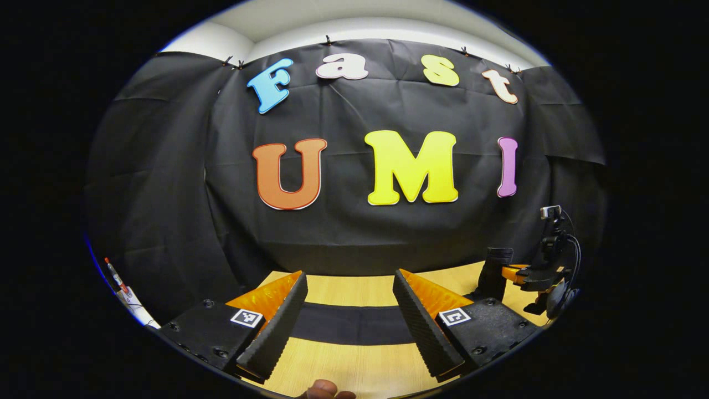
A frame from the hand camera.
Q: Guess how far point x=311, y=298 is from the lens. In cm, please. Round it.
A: 58cm, roughly.
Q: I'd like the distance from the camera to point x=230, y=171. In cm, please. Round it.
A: Looks like 63cm.
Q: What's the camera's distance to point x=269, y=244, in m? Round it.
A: About 0.69m from the camera.
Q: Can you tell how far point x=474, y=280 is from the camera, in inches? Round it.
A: That's 21in.
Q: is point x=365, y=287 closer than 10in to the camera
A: No
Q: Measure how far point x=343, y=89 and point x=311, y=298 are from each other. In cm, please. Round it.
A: Around 95cm.
